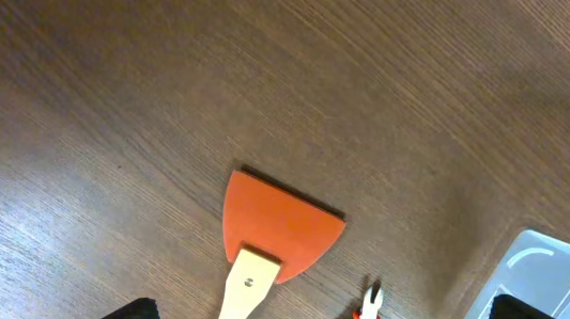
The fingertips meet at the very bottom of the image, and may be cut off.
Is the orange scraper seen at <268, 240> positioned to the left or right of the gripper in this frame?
The lateral correction needed for the orange scraper seen at <268, 240> is to the left.

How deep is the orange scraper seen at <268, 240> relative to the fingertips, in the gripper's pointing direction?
The along-axis distance from the fingertips to the orange scraper seen at <268, 240> works out to 16.1 centimetres.

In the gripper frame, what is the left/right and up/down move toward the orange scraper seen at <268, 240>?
In the gripper's own frame, pointing the fingers straight at the orange scraper seen at <268, 240> calls for a shift of 4.6 centimetres left and 8.4 centimetres down.

